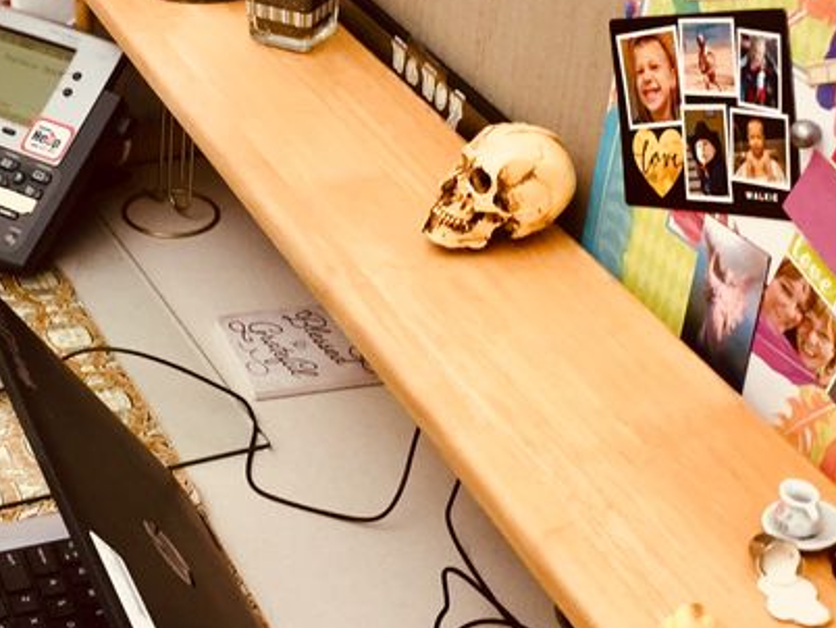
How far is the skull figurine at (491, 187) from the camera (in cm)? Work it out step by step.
Opposite edges: (439, 187), (576, 187)
True span ≈ 9.4 cm
Span in the image = 576 - 439 = 137 px
Focal length ≈ 1660 px
Distance from the camera = focal length × true span / span in the image = 1660 × 9.4 / 137 = 113.9 cm
